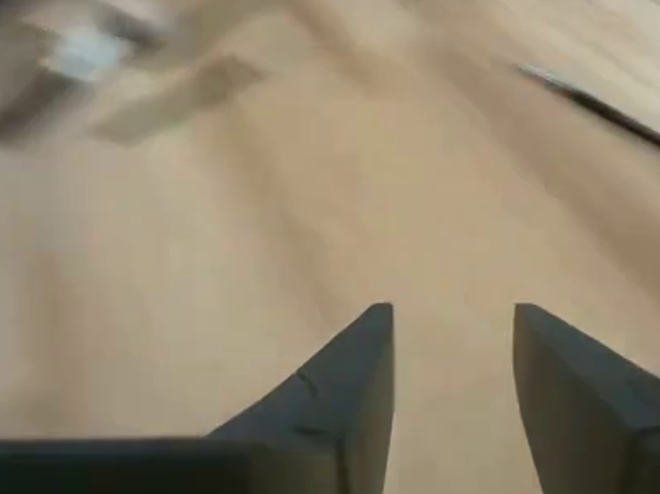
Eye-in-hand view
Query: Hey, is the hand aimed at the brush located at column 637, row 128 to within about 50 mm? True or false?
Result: false
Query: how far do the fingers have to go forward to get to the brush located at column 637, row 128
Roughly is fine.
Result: Roughly 0.18 m.
